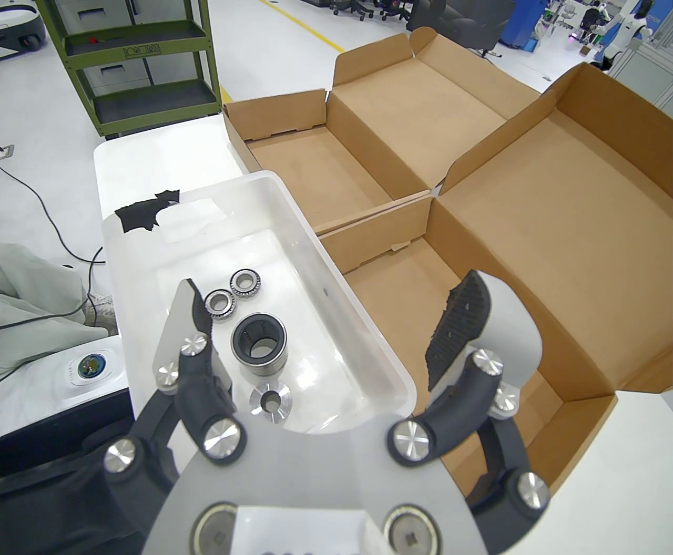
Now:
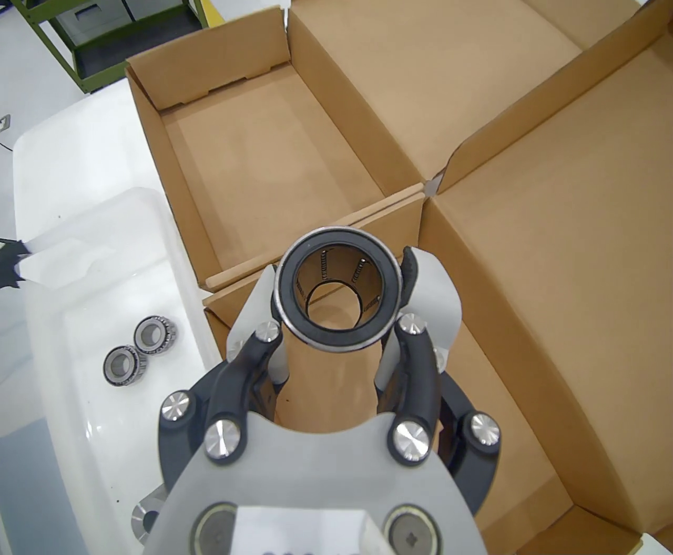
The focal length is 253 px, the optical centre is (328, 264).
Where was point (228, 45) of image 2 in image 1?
[290, 108]
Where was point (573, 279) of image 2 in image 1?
[520, 230]
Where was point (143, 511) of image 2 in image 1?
[258, 392]
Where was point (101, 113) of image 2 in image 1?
[180, 138]
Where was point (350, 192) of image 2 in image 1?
[375, 201]
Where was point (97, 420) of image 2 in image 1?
hidden
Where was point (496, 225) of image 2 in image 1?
[474, 207]
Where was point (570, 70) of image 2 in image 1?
[502, 126]
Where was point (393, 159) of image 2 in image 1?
[407, 178]
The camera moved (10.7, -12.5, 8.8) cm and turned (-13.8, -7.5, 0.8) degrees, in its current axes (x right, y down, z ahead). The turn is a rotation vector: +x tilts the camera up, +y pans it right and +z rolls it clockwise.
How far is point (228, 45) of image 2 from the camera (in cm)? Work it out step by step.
In image 1: (290, 108)
Lens distortion: too large to triangulate
Estimated depth: about 30.9 cm
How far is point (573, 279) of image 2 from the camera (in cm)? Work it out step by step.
In image 1: (520, 230)
Lens distortion: too large to triangulate
Estimated depth: about 16.5 cm
